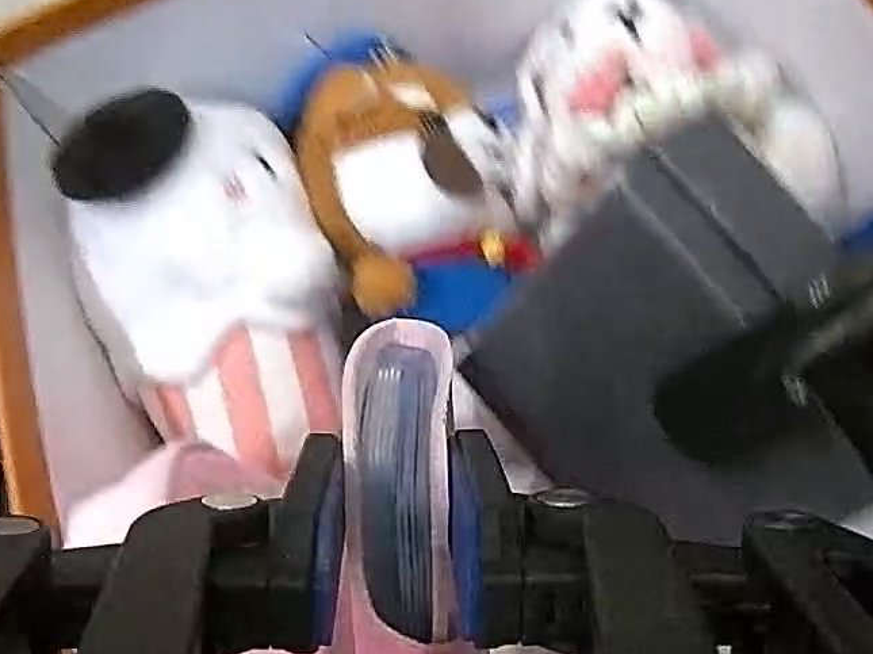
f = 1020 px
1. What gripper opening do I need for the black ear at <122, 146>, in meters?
0.023 meters
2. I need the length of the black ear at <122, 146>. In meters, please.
0.036 meters
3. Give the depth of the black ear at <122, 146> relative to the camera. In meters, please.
0.236 meters
